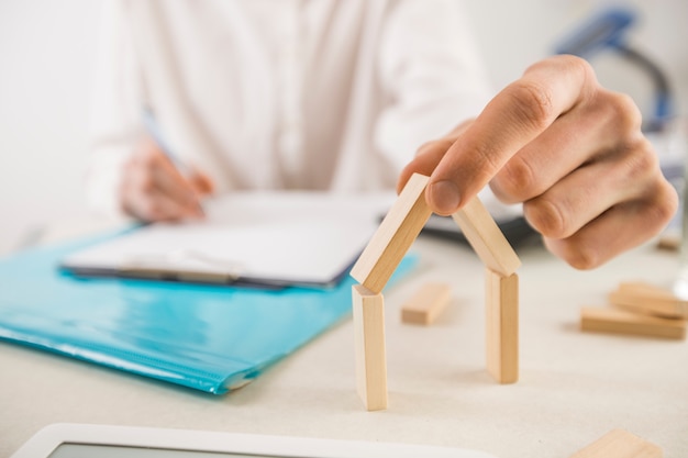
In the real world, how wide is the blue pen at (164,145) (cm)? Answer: Around 0.8 cm
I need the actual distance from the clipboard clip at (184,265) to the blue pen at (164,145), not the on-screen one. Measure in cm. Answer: Around 22.2 cm
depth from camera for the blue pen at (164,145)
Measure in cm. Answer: Around 84.6 cm
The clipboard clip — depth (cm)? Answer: Around 66.5 cm
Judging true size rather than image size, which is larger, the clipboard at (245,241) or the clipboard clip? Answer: The clipboard
